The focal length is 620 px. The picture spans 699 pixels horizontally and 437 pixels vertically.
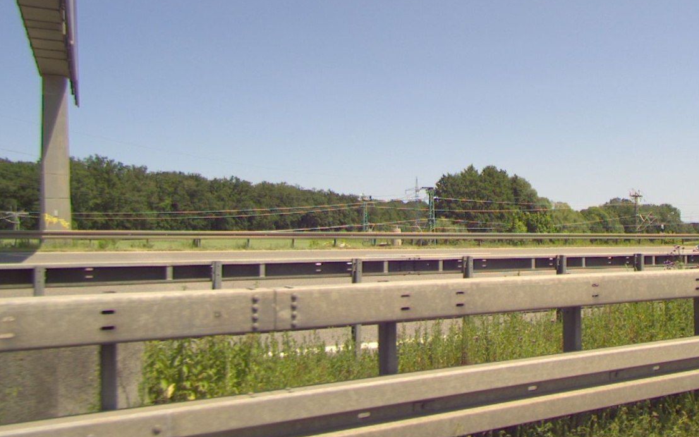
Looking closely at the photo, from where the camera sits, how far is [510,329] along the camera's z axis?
18.6 feet

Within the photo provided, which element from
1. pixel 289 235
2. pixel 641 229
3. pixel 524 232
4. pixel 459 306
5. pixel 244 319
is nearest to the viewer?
pixel 244 319

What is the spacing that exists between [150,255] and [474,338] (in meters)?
2.92

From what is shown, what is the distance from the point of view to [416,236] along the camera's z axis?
3378 cm

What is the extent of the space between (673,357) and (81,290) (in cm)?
338

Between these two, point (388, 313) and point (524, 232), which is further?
point (524, 232)

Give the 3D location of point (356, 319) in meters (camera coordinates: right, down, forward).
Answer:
(0.04, 0.47, 3.05)

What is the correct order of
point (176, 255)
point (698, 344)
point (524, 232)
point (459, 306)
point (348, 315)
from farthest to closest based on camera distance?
point (524, 232) > point (176, 255) > point (698, 344) > point (459, 306) > point (348, 315)

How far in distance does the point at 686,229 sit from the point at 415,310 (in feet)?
135

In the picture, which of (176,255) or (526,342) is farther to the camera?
(176,255)

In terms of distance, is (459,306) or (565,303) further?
(565,303)

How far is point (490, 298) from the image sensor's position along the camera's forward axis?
337 cm

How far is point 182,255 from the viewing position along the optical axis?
5.63m

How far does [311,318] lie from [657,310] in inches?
158

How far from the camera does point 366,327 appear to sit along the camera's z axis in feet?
10.5

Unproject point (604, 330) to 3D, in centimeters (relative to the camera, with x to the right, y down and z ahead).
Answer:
(227, 96, 530)

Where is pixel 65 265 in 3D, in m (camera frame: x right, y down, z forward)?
(-2.28, 0.36, 5.40)

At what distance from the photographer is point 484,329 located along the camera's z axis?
18.4 feet

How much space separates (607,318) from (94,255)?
4.45 m

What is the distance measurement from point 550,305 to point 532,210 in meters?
36.9

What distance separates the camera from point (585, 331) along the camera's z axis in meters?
5.54

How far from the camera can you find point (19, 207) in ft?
260

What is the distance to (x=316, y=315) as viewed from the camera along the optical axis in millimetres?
2916
